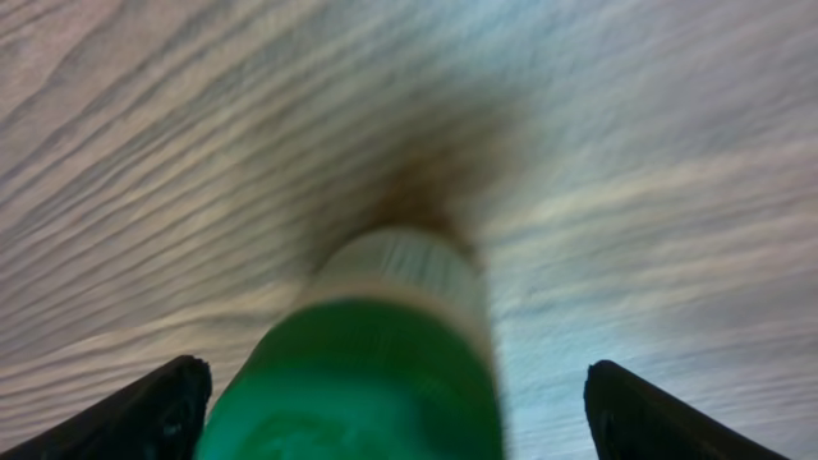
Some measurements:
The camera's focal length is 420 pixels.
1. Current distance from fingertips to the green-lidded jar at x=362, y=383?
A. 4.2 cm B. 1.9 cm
B. 1.9 cm
